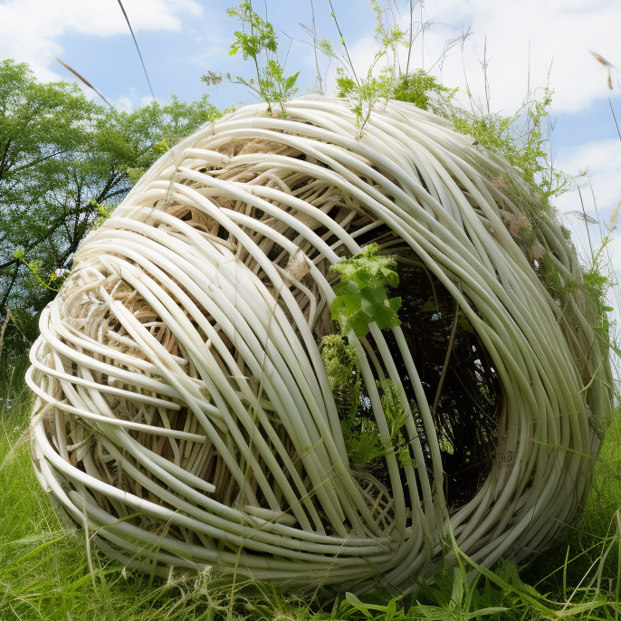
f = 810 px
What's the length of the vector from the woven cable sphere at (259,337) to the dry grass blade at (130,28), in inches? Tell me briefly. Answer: Straight-line distance, the woven cable sphere at (259,337) to the dry grass blade at (130,28): 29.3 inches.
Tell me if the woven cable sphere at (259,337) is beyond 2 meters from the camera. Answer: Nope.
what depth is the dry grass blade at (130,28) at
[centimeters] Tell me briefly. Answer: Looking through the camera, the dry grass blade at (130,28) is about 170.7 centimeters away.
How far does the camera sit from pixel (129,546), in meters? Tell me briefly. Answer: Pixel (129,546) has a depth from the camera of 1.550 meters.
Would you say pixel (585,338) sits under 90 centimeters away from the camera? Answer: Nope.
